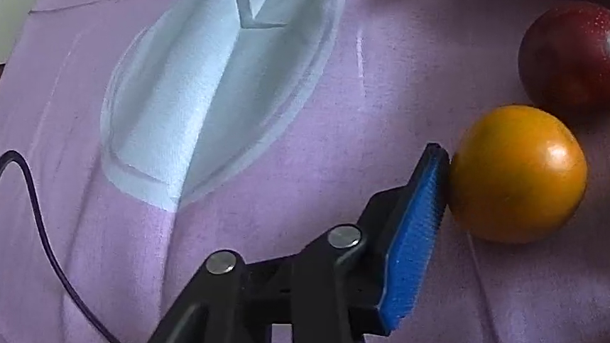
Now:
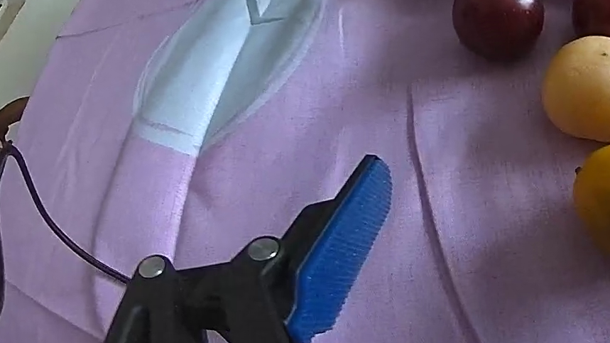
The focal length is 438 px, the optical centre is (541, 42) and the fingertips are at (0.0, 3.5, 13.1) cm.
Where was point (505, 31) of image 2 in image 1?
[592, 88]
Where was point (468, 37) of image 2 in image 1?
[538, 89]
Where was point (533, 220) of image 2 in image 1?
out of view
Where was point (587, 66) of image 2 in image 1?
out of view
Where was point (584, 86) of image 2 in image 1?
out of view
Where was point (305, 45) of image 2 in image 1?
[312, 76]
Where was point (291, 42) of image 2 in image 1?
[294, 70]
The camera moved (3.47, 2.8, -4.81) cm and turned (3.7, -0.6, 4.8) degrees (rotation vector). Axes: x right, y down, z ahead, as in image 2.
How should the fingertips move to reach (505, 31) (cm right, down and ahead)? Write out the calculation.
Same point in image 1: (592, 88)
Lens distortion: small
Without the rotation = (592, 88) rotated by (-3.7, 0.6, -4.8) degrees = (602, 112)
Disparity in x = 602 - 505 = 97 px
Pixels from centre = 602 - 541 = 61 px
Depth = (focal length * move right - pixels from centre * move ahead) / disparity = (438 * 3.47 - 61 * (-4.81)) / 97 = (1519.86 - (-293.41)) / 97 = 1813.27 / 97 = 18.7 cm
Right of the camera = (x - centre x) * depth / focal length = (505 - 541) * 18.7 / 438 = -1.5 cm
Down from the camera = (y - centre y) * depth / focal length = (31 - 42) * 18.7 / 438 = -0.5 cm
From the fingertips = (right, down, depth) - fingertips = (-1.5, -0.5, 18.7) - (0.0, 3.5, 13.1) = (-1.5, -4.0, 5.6) cm
If I closed now, would that point be between the fingertips? no
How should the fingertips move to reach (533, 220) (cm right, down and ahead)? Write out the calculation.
Same point in image 1: out of view, so can't triangulate
Estimated depth ≈ 14.2 cm
Right of the camera ≈ -0.3 cm
Down from the camera ≈ 6.2 cm
From the fingertips = (right, down, depth) - fingertips = (-0.3, 6.2, 14.2) - (0.0, 3.5, 13.1) = (-0.3, 2.7, 1.1) cm
If I closed now, would that point be between the fingertips? no
